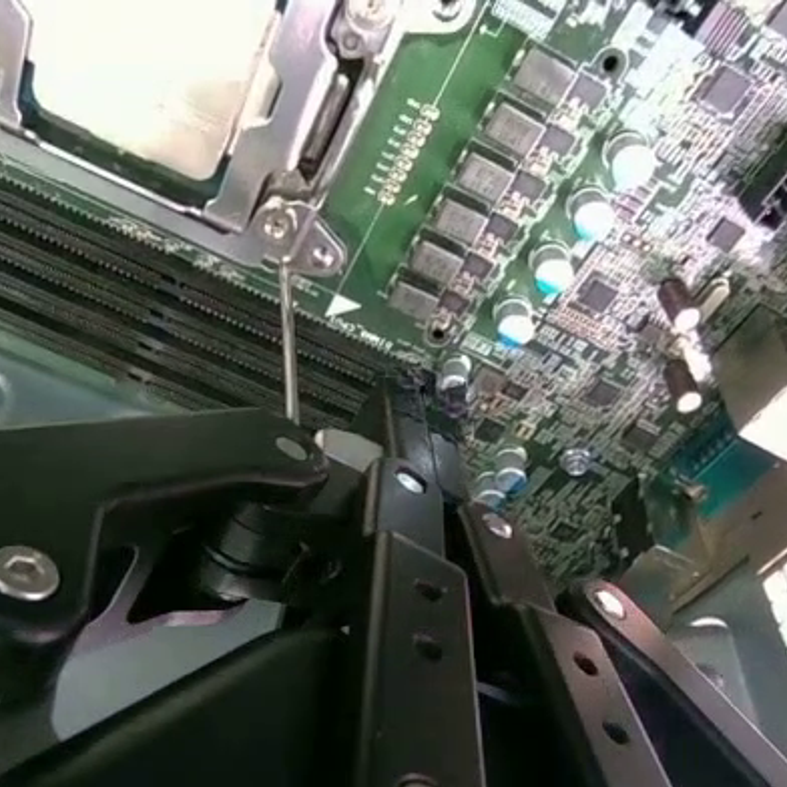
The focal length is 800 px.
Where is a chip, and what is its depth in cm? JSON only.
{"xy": [508, 129], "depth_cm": 15.0}
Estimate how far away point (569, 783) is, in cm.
7.6
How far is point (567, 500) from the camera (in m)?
0.218
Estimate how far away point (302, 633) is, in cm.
8.7
